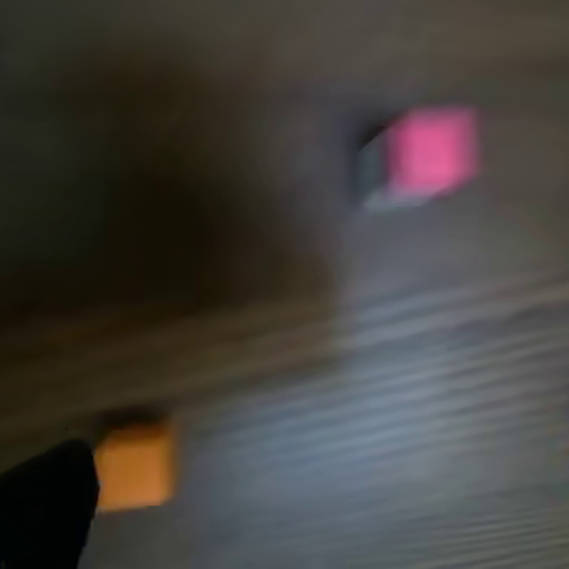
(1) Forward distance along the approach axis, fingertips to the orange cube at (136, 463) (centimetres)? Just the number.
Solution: 7.2
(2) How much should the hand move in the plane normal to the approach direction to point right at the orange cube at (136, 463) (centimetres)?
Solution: left: 8.3; down: 7.8
